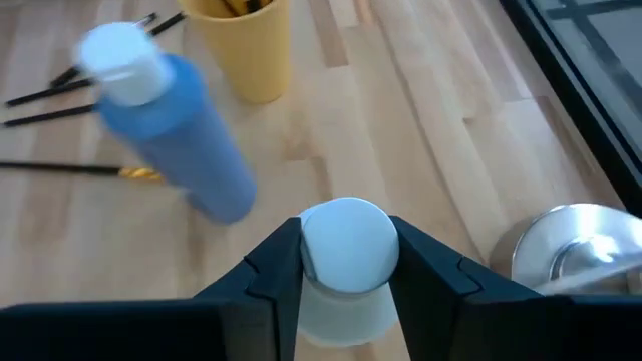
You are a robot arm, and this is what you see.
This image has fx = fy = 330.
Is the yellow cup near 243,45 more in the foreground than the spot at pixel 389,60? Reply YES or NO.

YES.

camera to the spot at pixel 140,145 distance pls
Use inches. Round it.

6in.

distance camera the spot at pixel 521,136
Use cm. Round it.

29cm.

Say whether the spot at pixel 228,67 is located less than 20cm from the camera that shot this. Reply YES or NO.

NO.

